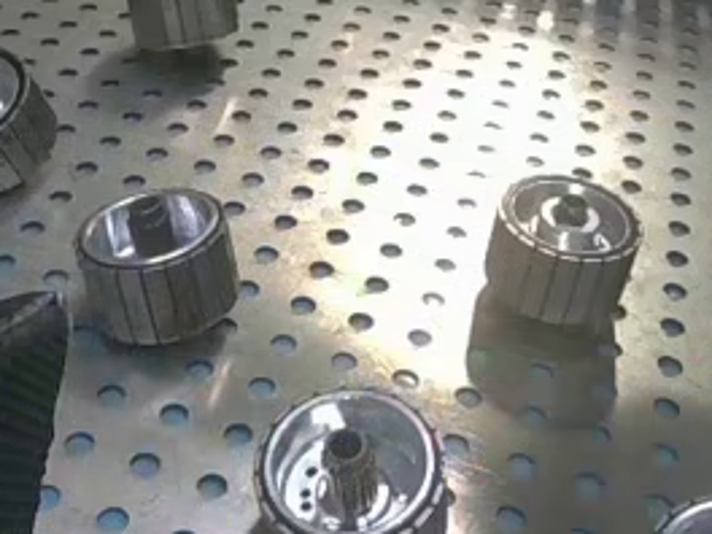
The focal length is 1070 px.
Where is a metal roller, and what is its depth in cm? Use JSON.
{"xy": [155, 252], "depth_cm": 24.5}
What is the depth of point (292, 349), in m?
0.254
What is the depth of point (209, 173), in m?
0.309
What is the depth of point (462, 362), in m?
0.254
